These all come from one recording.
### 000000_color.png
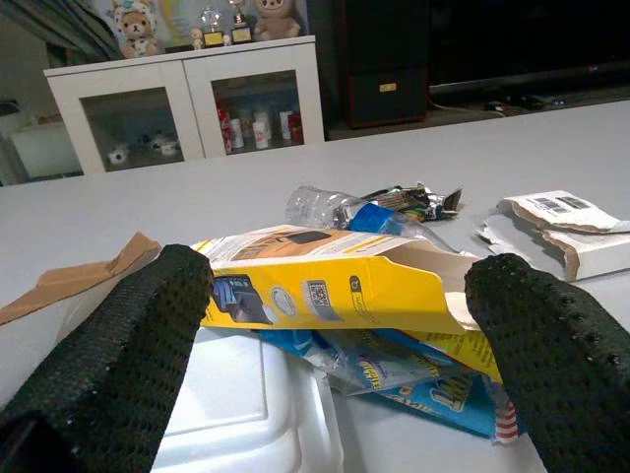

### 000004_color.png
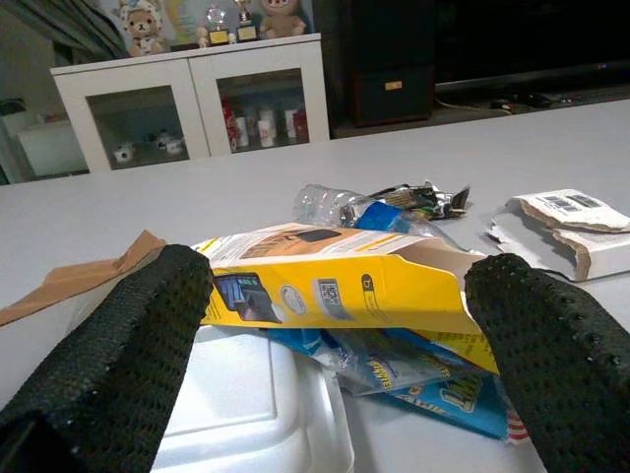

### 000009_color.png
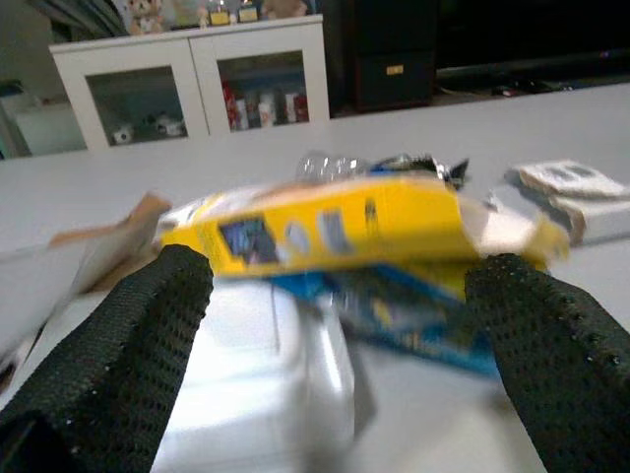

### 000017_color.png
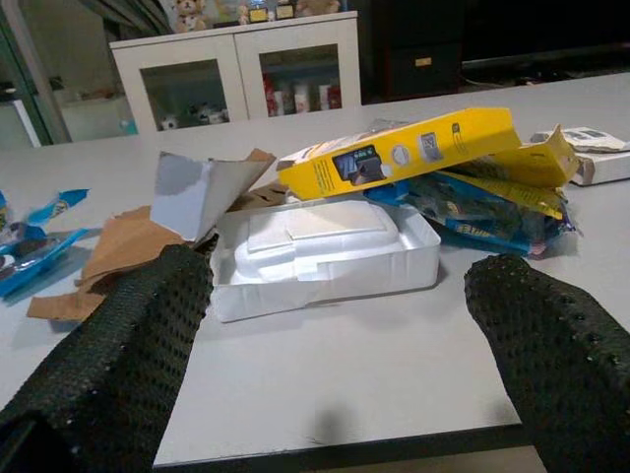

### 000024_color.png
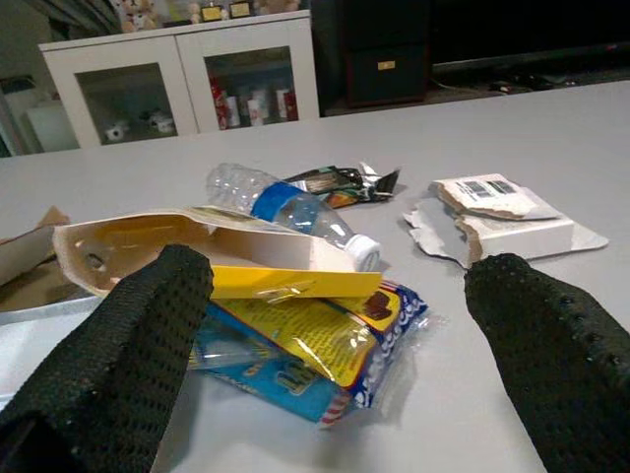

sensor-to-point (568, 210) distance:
31.2 centimeters.
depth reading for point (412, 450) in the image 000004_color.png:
17.4 centimeters.
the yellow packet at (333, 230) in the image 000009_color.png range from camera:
14.8 centimeters.
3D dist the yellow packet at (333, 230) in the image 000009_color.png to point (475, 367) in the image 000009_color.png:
9.7 centimeters.
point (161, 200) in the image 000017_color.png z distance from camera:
22.8 centimeters.
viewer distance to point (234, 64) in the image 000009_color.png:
109.0 centimeters.
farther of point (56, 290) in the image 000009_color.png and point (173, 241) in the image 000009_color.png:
Point (173, 241) in the image 000009_color.png.
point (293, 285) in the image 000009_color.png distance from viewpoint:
19.8 centimeters.
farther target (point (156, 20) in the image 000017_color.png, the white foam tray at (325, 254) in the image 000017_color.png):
Point (156, 20) in the image 000017_color.png.
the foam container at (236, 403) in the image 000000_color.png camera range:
17.0 centimeters.
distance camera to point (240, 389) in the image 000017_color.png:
19.7 centimeters.
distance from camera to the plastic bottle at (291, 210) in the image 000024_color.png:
26.9 centimeters.
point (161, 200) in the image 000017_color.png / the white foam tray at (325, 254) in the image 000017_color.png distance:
10.2 centimeters.
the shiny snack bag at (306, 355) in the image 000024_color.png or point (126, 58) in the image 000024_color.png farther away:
Point (126, 58) in the image 000024_color.png.
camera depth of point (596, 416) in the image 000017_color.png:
6.1 centimeters.
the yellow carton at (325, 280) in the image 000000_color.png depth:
14.0 centimeters.
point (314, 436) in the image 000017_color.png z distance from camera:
17.0 centimeters.
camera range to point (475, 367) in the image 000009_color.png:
18.3 centimeters.
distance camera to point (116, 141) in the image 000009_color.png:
118.7 centimeters.
